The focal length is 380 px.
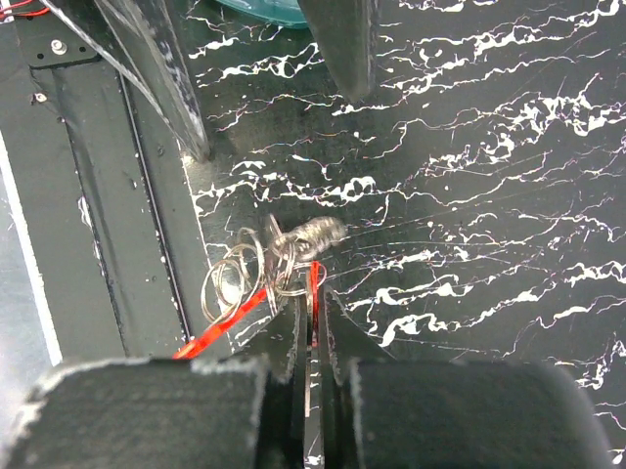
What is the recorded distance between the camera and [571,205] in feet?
1.600

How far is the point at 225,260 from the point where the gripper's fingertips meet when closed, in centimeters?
27.8

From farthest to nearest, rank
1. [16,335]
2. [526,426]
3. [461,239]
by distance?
[461,239], [16,335], [526,426]

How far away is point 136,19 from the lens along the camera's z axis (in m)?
0.087

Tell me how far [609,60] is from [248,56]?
18.71 inches

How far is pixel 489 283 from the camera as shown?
1.520ft

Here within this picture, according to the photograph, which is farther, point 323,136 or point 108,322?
point 323,136

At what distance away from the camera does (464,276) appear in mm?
458

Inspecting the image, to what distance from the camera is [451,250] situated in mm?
457

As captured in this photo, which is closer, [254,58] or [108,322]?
[108,322]

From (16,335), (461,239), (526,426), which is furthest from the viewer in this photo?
(461,239)

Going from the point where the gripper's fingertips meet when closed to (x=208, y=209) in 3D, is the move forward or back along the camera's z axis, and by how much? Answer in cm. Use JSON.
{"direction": "forward", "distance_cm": 26.3}

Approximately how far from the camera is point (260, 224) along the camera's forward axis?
0.421 metres

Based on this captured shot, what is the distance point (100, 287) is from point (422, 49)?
45.3cm

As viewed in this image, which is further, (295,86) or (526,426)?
(295,86)

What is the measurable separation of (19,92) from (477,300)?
1.793ft

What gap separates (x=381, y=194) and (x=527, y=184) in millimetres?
193

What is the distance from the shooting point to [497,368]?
3.4 centimetres

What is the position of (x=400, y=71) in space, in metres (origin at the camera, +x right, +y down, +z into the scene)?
(0.100, -0.199, 0.455)

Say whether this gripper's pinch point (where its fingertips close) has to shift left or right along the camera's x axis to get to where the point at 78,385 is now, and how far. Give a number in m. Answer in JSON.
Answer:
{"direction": "left", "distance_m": 0.019}

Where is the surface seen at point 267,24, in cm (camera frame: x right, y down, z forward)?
(-5.6, -24.3, 43.1)

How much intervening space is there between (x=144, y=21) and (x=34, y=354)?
411 mm

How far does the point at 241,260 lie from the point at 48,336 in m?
0.204

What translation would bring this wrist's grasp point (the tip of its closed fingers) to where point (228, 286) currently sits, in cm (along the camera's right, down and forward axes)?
(-9.3, 3.2, 26.0)

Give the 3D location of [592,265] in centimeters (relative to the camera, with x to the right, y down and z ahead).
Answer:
(35.6, 3.4, 48.9)

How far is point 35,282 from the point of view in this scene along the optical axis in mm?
379

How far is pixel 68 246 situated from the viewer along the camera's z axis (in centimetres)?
38.4
